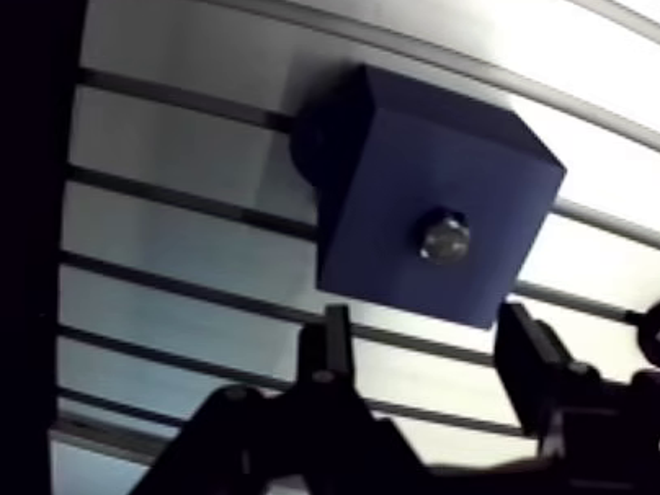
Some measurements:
* **the dark blue block at pixel <419, 165> distance from viewpoint:** 21.6 centimetres
* **point <195, 289> or the metal bolt at pixel <443, 239> nearer camera:** the metal bolt at pixel <443, 239>
* **distance from camera to point <224, 206>:** 30.6 centimetres
